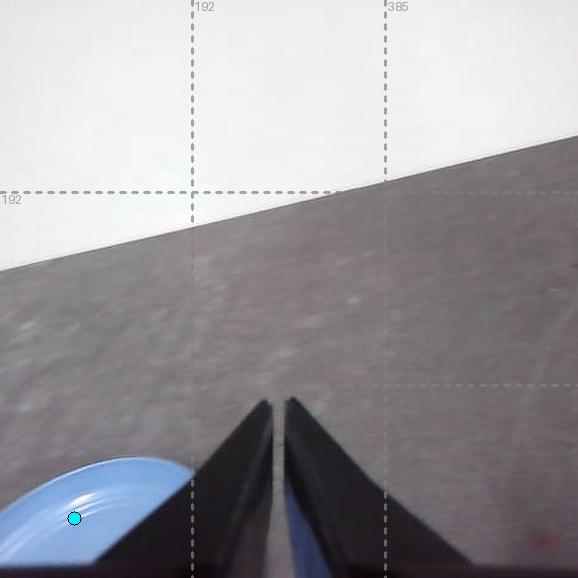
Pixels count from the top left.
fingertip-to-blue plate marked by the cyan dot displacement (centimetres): 13.8 left / 20.9 down / 18.5 forward
